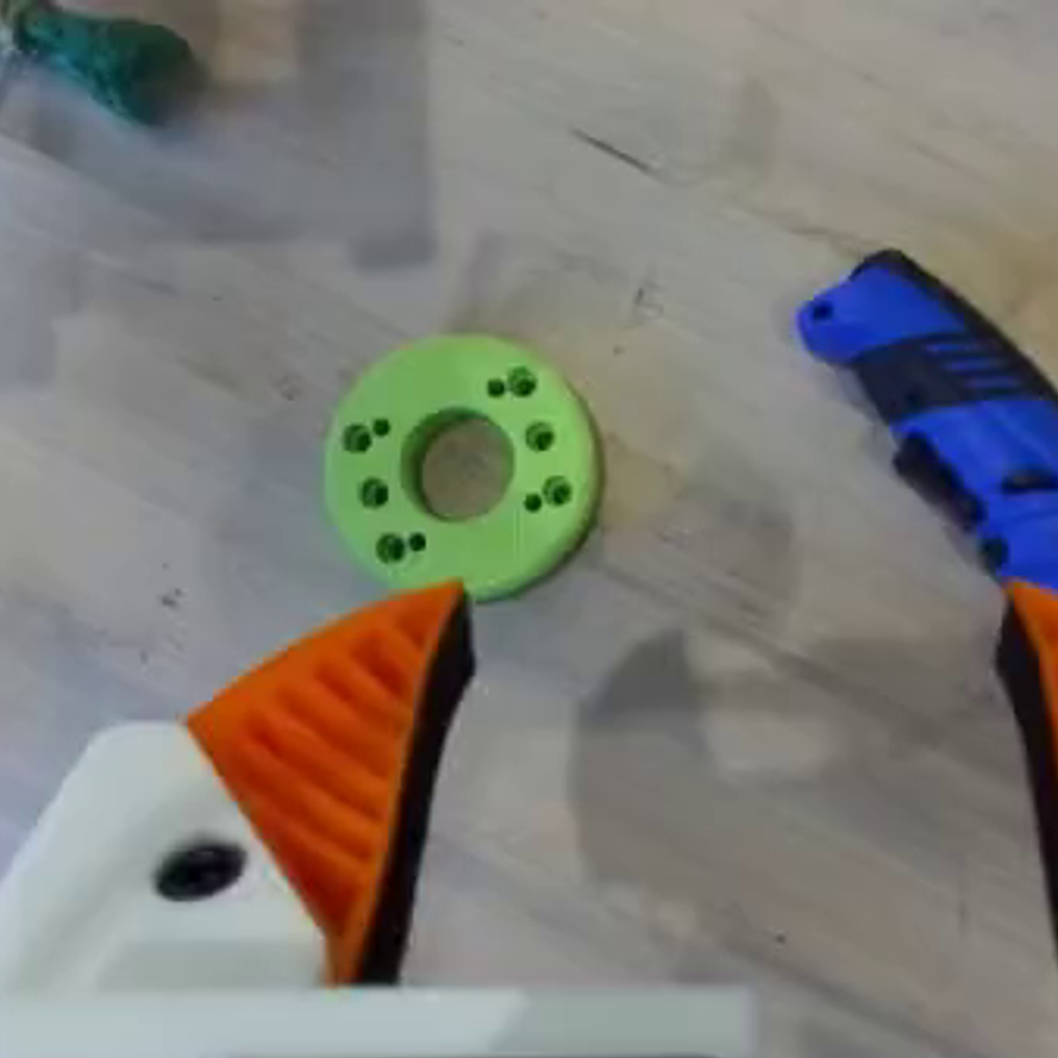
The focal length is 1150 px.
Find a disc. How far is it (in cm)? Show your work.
Location: (458, 471)
Edges: (327, 467), (596, 467)
Apparent size = 596 − 327 = 269 px
Physical size ≈ 8.8 cm
Depth = focal length × physical size ÷ apparent size = 1150 × 8.8 ÷ 269 = 37.6 cm
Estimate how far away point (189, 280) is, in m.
0.399
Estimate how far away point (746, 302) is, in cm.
39.0
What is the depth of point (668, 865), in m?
0.371
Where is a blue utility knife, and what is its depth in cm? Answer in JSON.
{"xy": [1034, 499], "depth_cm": 32.3}
